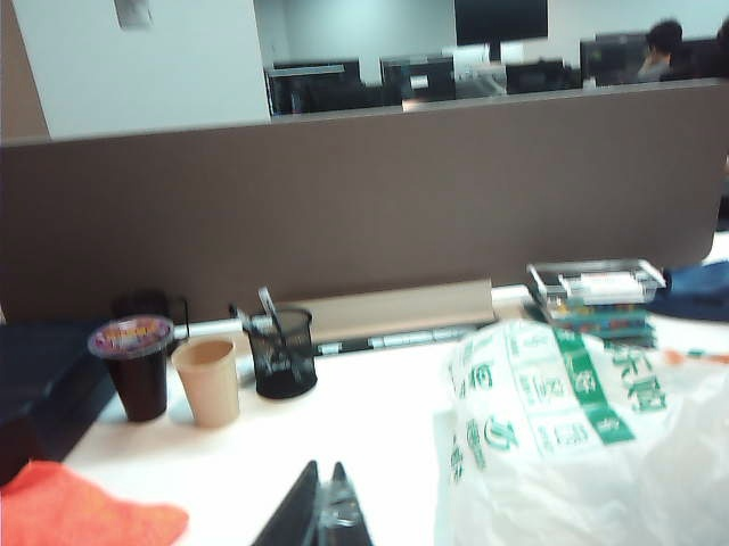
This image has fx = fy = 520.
Input: If you measured from the camera, would the lidded dark cup at (134,364) or the orange cloth at (79,513) be closer?
Output: The orange cloth
Input: does the paper cup at (211,381) sit closer to the lens than point (291,76) does
Reply YES or NO.
Output: YES
Input: Point (16,345) — depth? Roughly is fine.
Output: 69 centimetres
Input: Point (230,61) closer than 500 centimetres to the lens? Reply YES or NO.
Output: YES
Input: Do you think point (103,321) or point (41,360) is closer to the camera?
Output: Point (41,360)
Input: Distance, the paper cup at (211,381) to the lidded dark cup at (134,364)? Roughly is fine.
Output: 9 centimetres
Input: what depth is point (117,72) at
Roughly is fine.
Output: 192 centimetres
Input: Find the distance between point (711,191) and the camera. Roughly is fine.
Output: 88 centimetres
